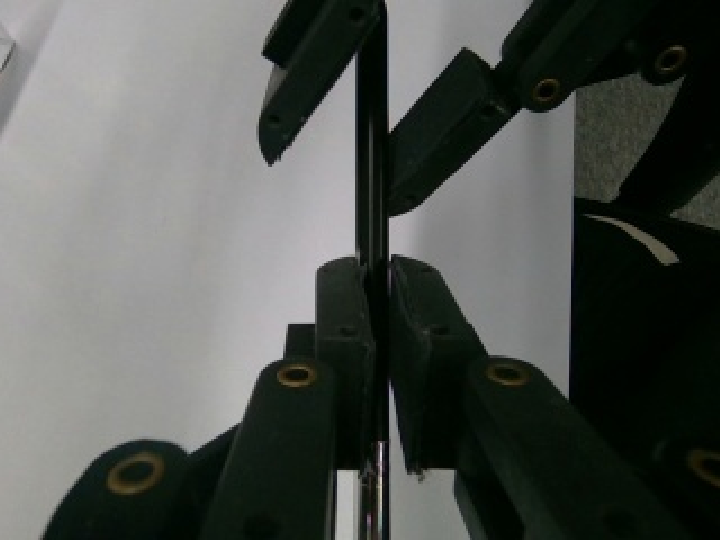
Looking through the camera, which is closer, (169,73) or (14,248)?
(14,248)

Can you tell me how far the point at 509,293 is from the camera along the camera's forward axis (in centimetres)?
23.2

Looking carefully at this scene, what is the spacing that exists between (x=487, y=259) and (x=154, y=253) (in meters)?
0.159

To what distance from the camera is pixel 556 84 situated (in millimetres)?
103

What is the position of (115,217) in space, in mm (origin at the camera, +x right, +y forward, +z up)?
(-120, 232, 26)

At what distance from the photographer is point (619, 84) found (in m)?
1.184

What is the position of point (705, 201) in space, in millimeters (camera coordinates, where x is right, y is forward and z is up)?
(714, 1060, 142)

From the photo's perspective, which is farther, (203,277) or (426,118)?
(203,277)

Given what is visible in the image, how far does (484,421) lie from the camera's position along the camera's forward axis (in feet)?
0.213

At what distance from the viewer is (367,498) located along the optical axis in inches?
3.46

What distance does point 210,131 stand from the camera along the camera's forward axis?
9.89 inches

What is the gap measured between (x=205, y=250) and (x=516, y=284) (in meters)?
0.148

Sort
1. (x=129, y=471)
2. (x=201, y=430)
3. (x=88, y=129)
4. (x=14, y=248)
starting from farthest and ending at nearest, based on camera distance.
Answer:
(x=88, y=129), (x=14, y=248), (x=201, y=430), (x=129, y=471)

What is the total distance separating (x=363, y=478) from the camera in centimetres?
8.8

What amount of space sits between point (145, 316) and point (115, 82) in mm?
136

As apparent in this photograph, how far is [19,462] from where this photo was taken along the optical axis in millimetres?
194

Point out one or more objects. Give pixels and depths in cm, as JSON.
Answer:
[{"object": "slim black rod", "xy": [370, 169], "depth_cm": 9.4}]

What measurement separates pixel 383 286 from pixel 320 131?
7.07 inches
